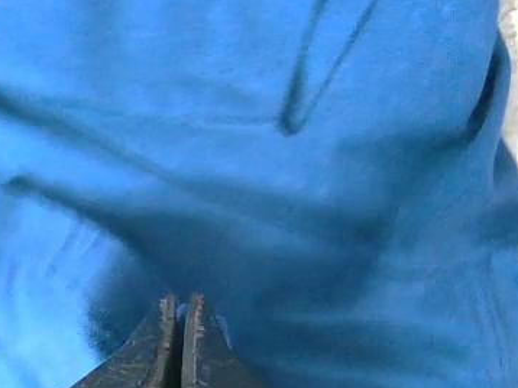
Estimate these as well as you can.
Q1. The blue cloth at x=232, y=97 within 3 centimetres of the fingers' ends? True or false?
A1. false

